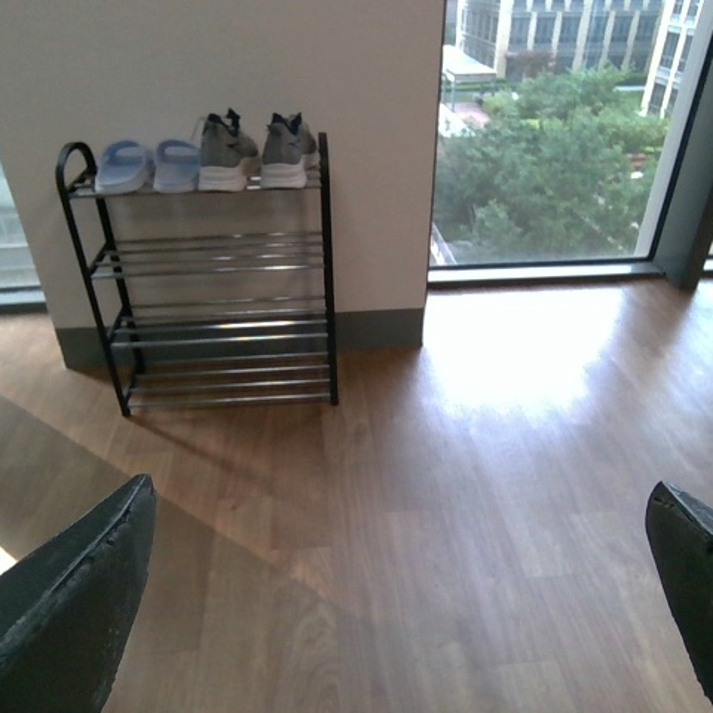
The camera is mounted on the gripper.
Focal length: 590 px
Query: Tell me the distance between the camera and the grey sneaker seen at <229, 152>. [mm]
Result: 1124
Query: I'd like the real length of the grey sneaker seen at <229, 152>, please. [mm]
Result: 165
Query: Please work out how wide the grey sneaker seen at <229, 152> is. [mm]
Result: 113
